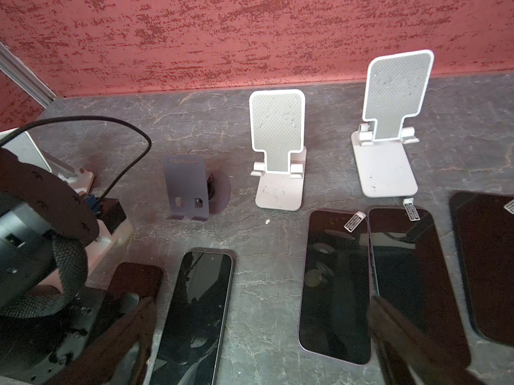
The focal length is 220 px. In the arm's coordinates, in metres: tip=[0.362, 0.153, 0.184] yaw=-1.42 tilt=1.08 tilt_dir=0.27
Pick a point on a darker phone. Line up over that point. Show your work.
Darker phone: pixel (190, 344)
Spot straight below the gripper: (293, 334)
Gap right in the picture ≈ -0.114 m
Gap up in the picture ≈ -0.009 m
Picture right, in the arm's axes = (cos(yaw), sin(yaw)) = (cos(-1.42), sin(-1.42)) = (0.150, -0.989)
Picture up, in the arm's axes = (-sin(yaw), cos(yaw)) = (0.989, 0.150)
Move = gap right × picture right + gap up × picture up = -0.114 × (0.150, -0.989) + (-0.009) × (0.989, 0.150) = (-0.026, 0.111) m
New position = tip + move = (0.362, 0.153) + (-0.026, 0.111) = (0.336, 0.264) m
Distance to move = √((-0.026)² + 0.111²) = 0.114 m
Already lined up (within 0.02 m)? 0.114 ≥ 0.02, so no
